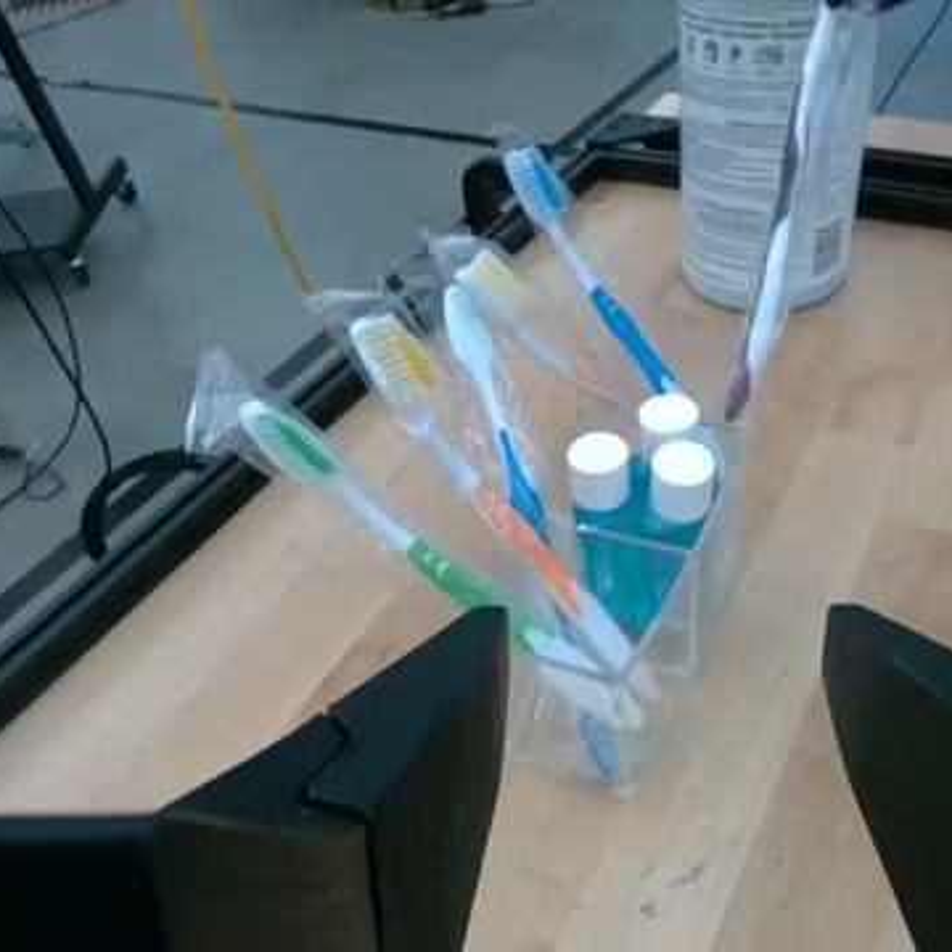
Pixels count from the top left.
[request] aim check on the white cap at [686, 464], tolerance 3 centimetres
[A] Yes
[B] No
[reply] B
[request] How far must the end effector move forward until its tips are level with the blue-bristled toothbrush at [466, 331]?
[A] 7.6 centimetres
[B] 12.4 centimetres
[C] 32.8 centimetres
[D] 20.1 centimetres
[reply] D
[request] You're looking through the wrist camera. How would you move to aim straight at the blue-bristled toothbrush at [466, 331]?
[A] right by 5.1 centimetres / up by 0.3 centimetres
[B] left by 5.1 centimetres / up by 0.3 centimetres
[reply] B
[request] In gripper-forward terms, how far away is the white cap at [686, 464] from the tips?
[A] 13.0 centimetres
[B] 18.8 centimetres
[reply] B
